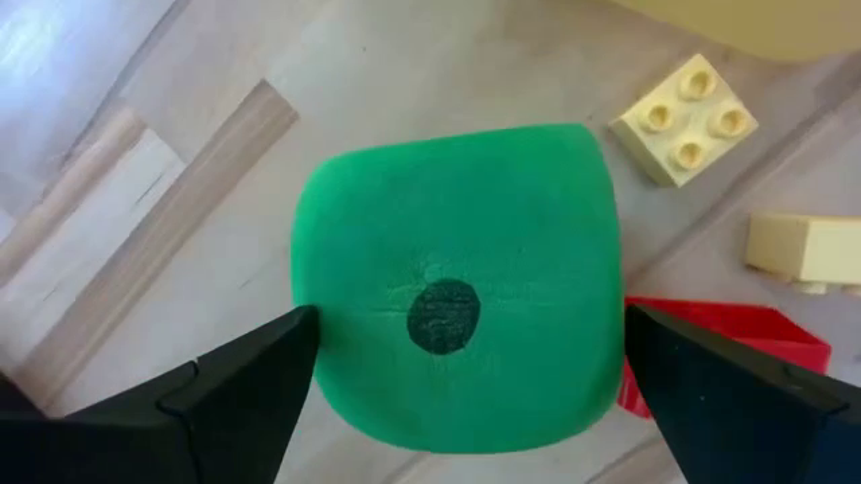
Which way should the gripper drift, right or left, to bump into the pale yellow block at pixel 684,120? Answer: Right.
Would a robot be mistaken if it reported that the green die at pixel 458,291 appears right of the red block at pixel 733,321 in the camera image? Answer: Yes.
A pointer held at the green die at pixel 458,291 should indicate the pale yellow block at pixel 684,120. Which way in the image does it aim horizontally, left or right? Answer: Right.
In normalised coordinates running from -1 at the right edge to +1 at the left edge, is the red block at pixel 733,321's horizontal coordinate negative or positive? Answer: Negative.
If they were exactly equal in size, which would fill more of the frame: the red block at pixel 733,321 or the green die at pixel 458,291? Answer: The green die.
